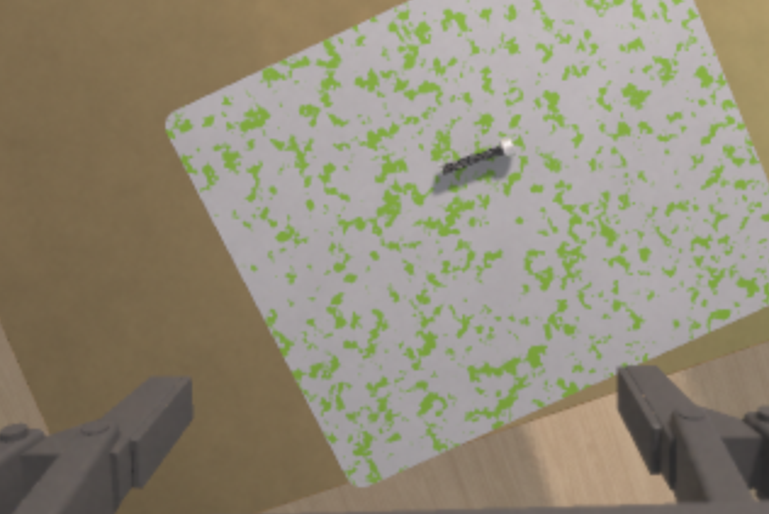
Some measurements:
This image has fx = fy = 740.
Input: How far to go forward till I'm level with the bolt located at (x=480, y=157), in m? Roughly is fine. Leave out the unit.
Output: 0.30
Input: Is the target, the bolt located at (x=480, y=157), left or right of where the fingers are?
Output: right
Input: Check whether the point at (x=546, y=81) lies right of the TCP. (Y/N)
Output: Y.
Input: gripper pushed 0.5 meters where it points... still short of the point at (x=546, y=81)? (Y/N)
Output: N.
